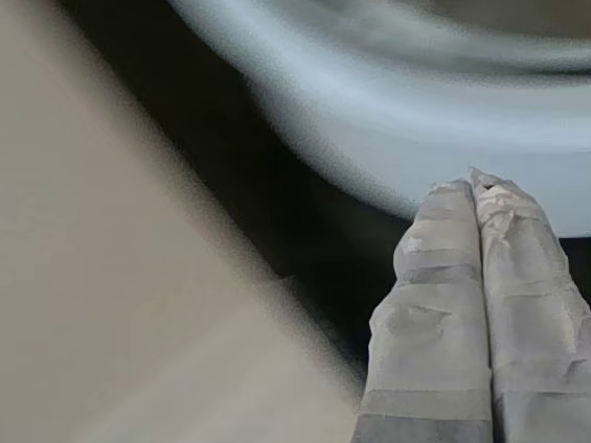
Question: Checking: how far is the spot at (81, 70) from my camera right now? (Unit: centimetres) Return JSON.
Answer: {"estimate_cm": 41.8}

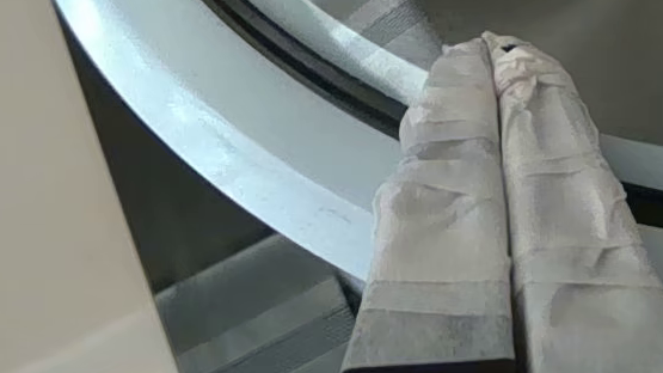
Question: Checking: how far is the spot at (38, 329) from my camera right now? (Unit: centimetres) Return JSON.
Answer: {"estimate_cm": 30.7}

